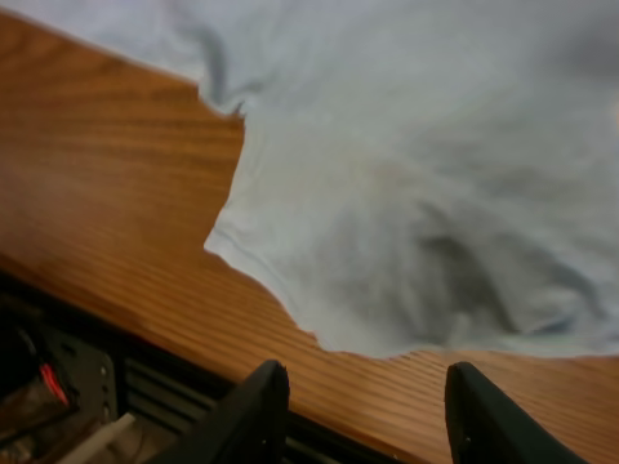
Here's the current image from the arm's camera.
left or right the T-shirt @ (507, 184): right
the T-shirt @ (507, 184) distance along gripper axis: 108 mm
